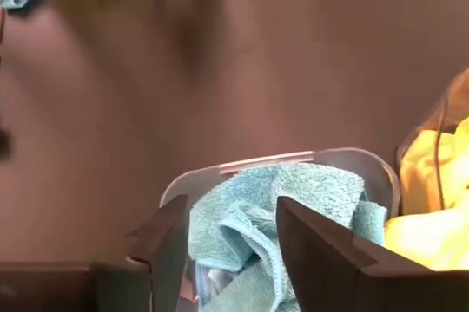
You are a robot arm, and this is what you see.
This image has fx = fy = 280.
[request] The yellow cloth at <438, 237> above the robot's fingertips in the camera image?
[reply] no
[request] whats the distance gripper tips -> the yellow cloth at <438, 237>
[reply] 16.1 cm
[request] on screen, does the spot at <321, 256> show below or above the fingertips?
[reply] below
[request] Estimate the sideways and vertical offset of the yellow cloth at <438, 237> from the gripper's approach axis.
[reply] 13.9 cm right; 5.8 cm down
